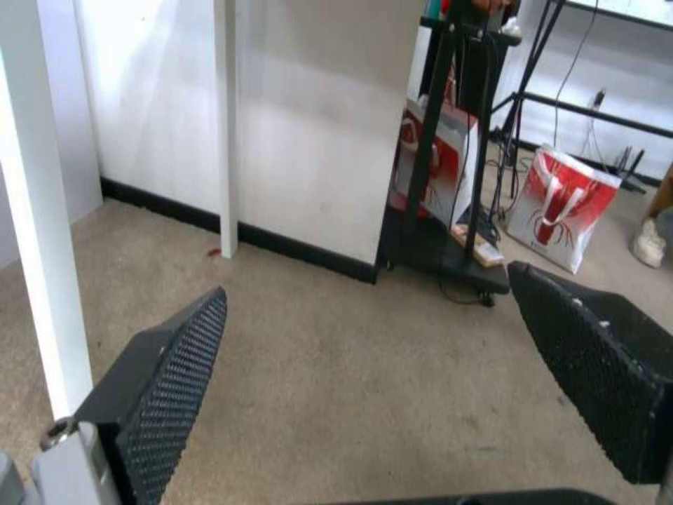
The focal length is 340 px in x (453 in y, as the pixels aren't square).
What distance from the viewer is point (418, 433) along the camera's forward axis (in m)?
0.698

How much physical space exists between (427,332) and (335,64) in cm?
57.3

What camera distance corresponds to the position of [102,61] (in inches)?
36.49

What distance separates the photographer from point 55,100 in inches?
33.54

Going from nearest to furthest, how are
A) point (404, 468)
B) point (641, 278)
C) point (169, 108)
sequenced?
point (404, 468), point (169, 108), point (641, 278)

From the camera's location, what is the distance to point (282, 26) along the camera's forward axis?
0.815 m

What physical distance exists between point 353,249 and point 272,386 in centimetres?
41.5

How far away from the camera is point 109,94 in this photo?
37.83 inches

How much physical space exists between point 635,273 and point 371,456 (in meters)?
1.496

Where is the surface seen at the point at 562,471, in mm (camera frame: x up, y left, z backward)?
(-327, -465, -699)

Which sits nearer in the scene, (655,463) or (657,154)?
(655,463)

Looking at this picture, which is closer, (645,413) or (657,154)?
(645,413)

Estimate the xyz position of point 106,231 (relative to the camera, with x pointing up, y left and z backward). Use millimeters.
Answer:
(62, 665, -967)

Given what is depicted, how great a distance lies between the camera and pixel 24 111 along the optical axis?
0.366m

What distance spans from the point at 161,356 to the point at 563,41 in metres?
3.105

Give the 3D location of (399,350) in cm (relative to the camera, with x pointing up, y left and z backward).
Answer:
(-17.1, -15.8, -86.0)

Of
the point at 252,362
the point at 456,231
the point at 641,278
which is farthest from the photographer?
the point at 641,278

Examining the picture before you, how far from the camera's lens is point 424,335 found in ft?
3.006

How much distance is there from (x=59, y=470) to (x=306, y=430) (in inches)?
24.87

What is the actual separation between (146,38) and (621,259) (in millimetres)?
1973

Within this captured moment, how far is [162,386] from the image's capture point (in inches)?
3.11

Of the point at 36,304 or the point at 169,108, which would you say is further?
the point at 169,108

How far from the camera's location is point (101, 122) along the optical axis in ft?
3.275
